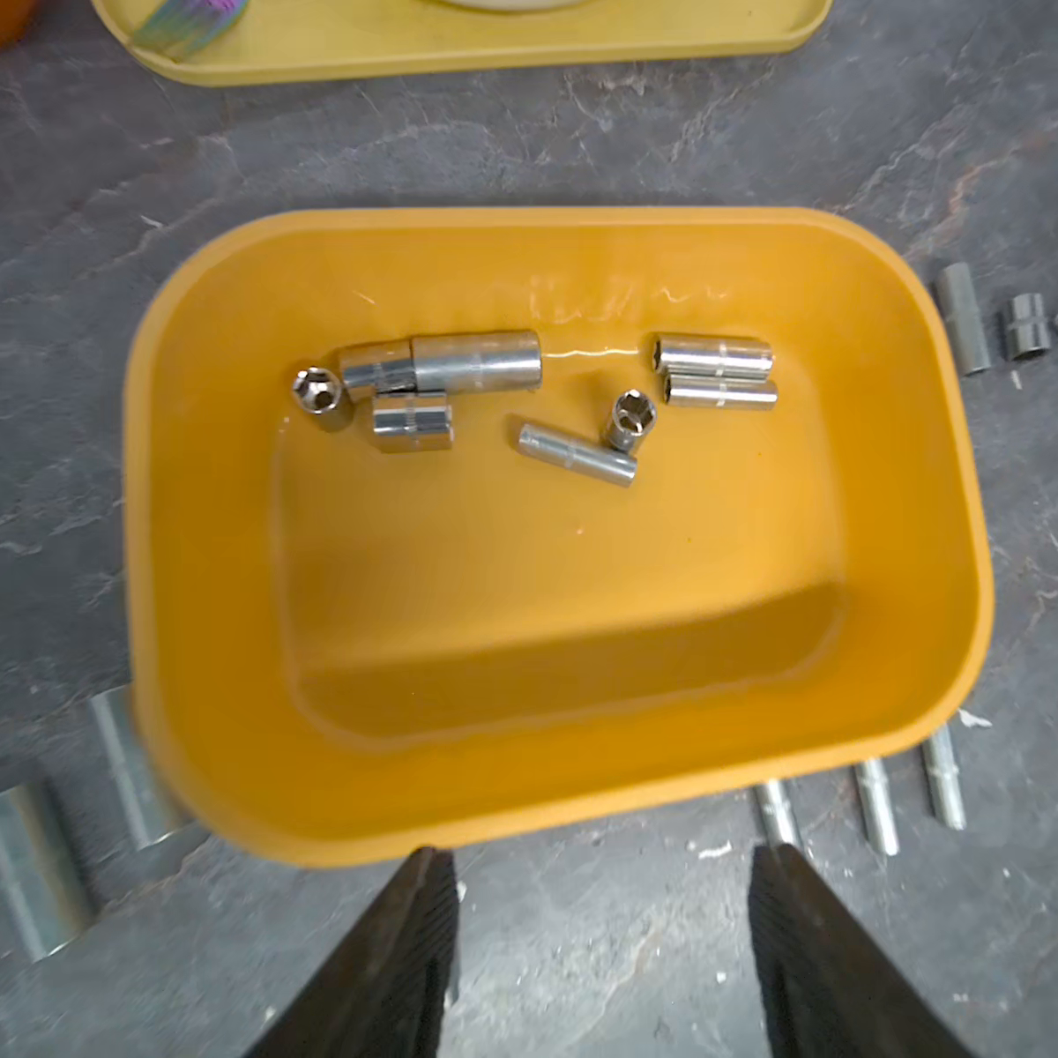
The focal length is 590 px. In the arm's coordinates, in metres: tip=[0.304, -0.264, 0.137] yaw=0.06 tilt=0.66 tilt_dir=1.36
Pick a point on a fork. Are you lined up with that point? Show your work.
Fork: at (186, 34)
Where the gripper would land if lowered straight down: (542, 762)
Gap right in the image ≈ -0.134 m
Gap up in the image ≈ 0.247 m
Image right, in the arm's axes = (cos(yaw), sin(yaw)) = (cos(0.06), sin(0.06)) = (0.998, 0.060)
Image up, in the arm's axes = (-sin(yaw), cos(yaw)) = (-0.060, 0.998)
Move = gap right · image right + gap up · image up = -0.134 · (0.998, 0.060) + 0.247 · (-0.060, 0.998) = (-0.149, 0.238) m
Goal = tip + move = (0.304, -0.264) + (-0.149, 0.238) = (0.155, -0.026) m
Length of the move = √((-0.149)² + 0.238²) = 0.281 m
Lined up (within 0.02 m)? 0.281 ≥ 0.02, so no
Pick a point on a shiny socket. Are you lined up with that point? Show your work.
Shiny socket: at (550, 446)
Where the gripper would land if lowered straight down: (542, 762)
Gap right in the image ≈ 0.004 m
Gap up in the image ≈ 0.102 m
Image right, in the arm's axes = (cos(yaw), sin(yaw)) = (cos(0.06), sin(0.06)) = (0.998, 0.060)
Image up, in the arm's axes = (-sin(yaw), cos(yaw)) = (-0.060, 0.998)
Move = gap right · image right + gap up · image up = 0.004 · (0.998, 0.060) + 0.102 · (-0.060, 0.998) = (-0.002, 0.102) m
Goal = tip + move = (0.304, -0.264) + (-0.002, 0.102) = (0.302, -0.162) m
Length of the move = √((-0.002)² + 0.102²) = 0.102 m
Lined up (within 0.02 m)? 0.102 ≥ 0.02, so no
